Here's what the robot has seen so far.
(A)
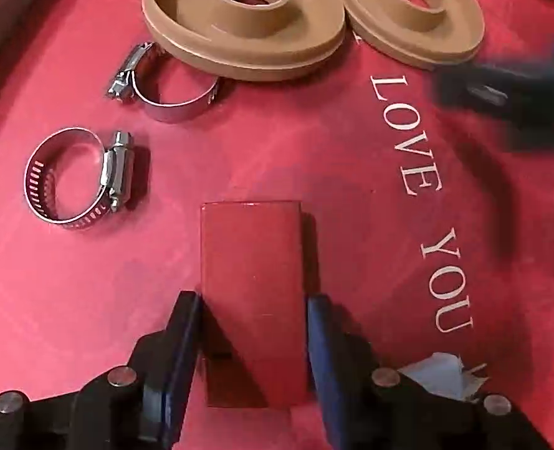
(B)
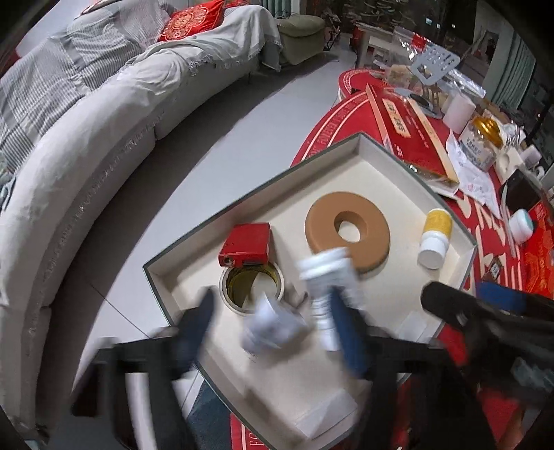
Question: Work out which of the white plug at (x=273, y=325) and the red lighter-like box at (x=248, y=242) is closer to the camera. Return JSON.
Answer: {"estimate": "white plug"}

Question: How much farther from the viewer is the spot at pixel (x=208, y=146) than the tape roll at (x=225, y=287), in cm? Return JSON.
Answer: {"estimate_cm": 73}

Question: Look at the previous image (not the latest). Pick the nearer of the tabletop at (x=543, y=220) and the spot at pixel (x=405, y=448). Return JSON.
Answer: {"estimate": "spot at pixel (x=405, y=448)"}

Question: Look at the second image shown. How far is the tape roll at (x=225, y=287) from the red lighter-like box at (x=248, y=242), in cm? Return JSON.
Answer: {"estimate_cm": 4}

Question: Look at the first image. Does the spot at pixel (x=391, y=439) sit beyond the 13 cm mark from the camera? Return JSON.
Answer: {"estimate": false}

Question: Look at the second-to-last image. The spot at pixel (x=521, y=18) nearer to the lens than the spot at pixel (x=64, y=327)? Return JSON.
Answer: {"estimate": false}

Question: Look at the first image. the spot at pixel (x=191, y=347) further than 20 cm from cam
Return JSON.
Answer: {"estimate": false}

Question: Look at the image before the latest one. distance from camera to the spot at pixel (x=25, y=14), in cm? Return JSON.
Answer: {"estimate_cm": 14}

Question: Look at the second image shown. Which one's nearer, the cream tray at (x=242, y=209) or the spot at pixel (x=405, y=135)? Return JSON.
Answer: {"estimate": "cream tray at (x=242, y=209)"}

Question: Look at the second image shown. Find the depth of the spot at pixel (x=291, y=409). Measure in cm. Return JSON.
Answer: {"estimate_cm": 13}

